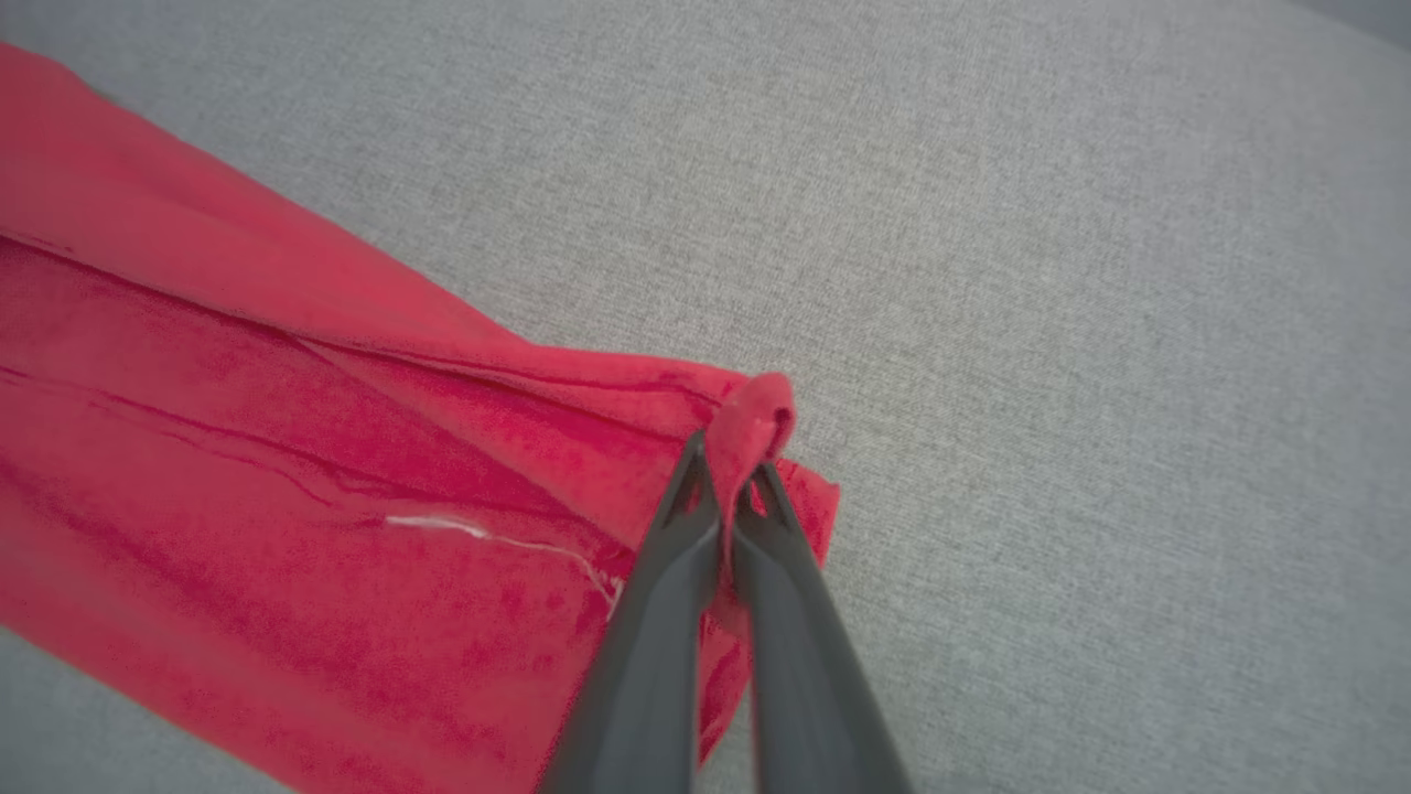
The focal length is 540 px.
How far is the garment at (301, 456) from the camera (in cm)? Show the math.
Real size ≈ 13.9 cm
Edge pixels: (185, 727), (387, 257)
Size in pixels = √((387 − 185)² + (727 − 257)²) = 512 px
Distance from the camera = focal length × real size / size in pixels = 540 × 13.9 / 512 = 14.7 cm
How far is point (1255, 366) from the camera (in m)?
0.17
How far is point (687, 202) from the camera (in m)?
0.17
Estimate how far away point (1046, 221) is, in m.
0.18
